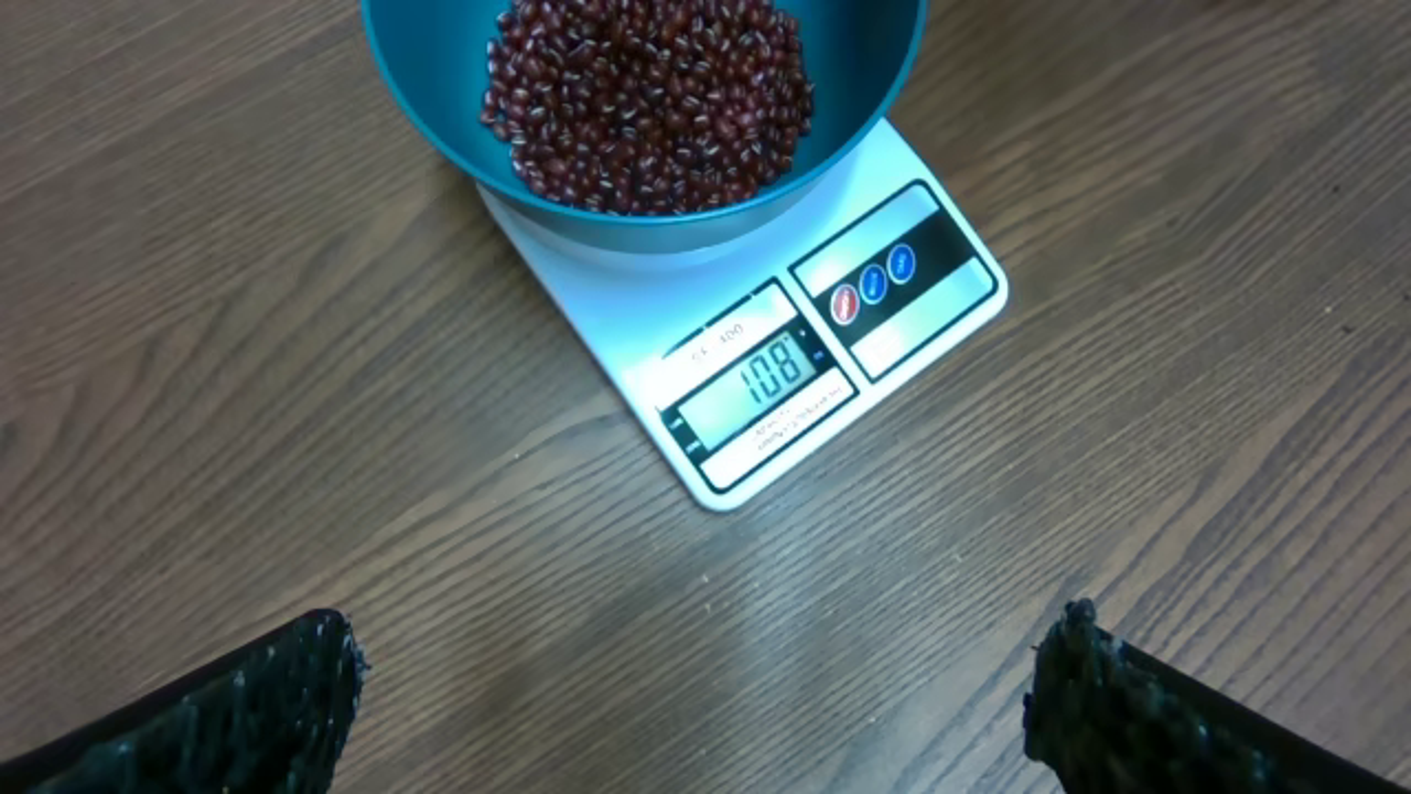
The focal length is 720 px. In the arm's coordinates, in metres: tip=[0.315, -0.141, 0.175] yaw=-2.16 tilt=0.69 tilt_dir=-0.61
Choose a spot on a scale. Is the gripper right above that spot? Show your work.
Scale: pixel (757, 334)
Where the gripper would land: (698, 599)
Gap right in the image ≈ 0.020 m
Gap up in the image ≈ 0.099 m
Image right, in the arm's axes = (cos(yaw), sin(yaw)) = (cos(-2.16), sin(-2.16)) = (-0.556, -0.831)
Image up, in the arm's axes = (-sin(yaw), cos(yaw)) = (0.831, -0.556)
Move = gap right × image right + gap up × image up = 0.020 × (-0.556, -0.831) + 0.099 × (0.831, -0.556) = (0.071, -0.072) m
Target = tip + move = (0.315, -0.141) + (0.071, -0.072) = (0.386, -0.213) m
Length of the move = √(0.071² + (-0.072)²) = 0.101 m
Lined up (within 0.02 m)? 0.101 ≥ 0.02, so no
